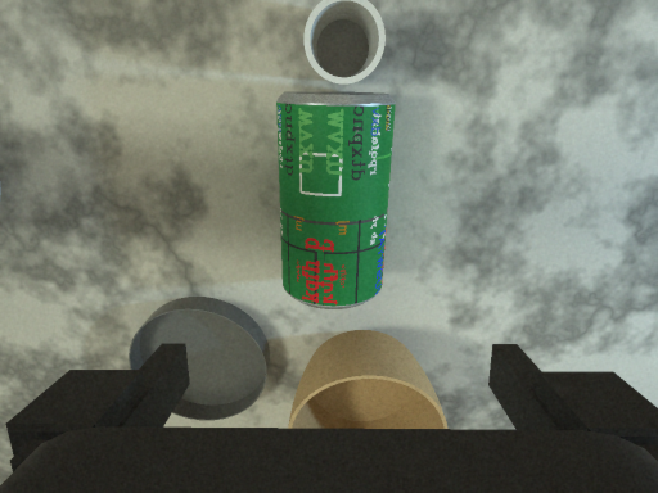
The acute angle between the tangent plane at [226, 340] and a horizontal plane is 0°.
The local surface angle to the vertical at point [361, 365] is 3°.
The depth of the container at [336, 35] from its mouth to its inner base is 5.4 cm.
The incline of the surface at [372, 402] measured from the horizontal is 0°.
